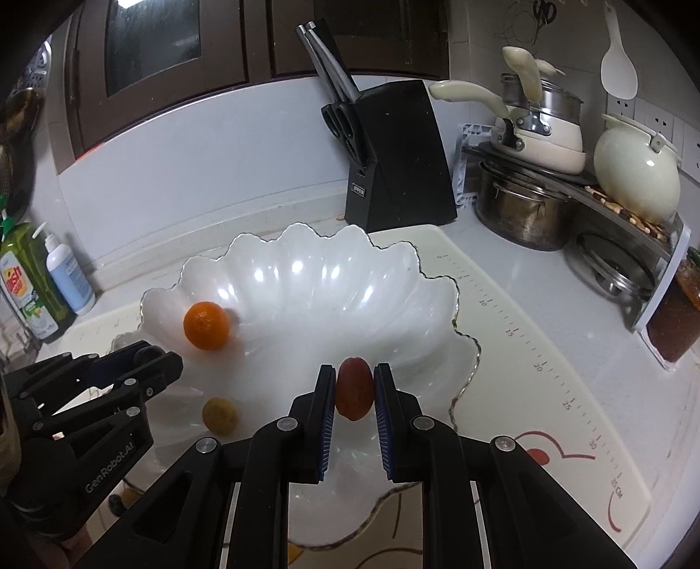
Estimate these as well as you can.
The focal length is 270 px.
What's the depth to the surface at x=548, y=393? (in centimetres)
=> Around 18.9 centimetres
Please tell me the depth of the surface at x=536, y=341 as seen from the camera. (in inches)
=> Around 9.2 inches
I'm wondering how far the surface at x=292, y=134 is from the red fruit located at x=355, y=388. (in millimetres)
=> Around 397 millimetres
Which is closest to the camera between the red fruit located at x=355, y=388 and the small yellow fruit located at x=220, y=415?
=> The red fruit
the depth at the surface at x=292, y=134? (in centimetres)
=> Around 35.6 centimetres
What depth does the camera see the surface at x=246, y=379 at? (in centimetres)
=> Around 21.6 centimetres
